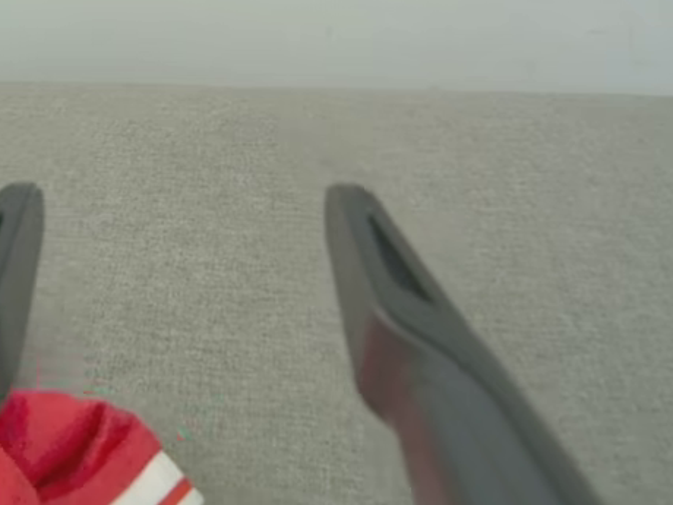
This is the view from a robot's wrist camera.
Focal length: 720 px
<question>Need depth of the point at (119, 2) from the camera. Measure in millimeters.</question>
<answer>Close to 550 millimeters.</answer>
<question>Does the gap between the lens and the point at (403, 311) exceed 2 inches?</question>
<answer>Yes.</answer>
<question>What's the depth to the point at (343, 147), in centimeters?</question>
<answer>It's about 38 centimeters away.</answer>
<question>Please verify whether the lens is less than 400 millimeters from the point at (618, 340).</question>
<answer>Yes.</answer>
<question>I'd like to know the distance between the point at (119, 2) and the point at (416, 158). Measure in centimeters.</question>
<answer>Around 32 centimeters, point to point.</answer>
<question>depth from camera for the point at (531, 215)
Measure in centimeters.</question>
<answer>It's 35 centimeters away.</answer>
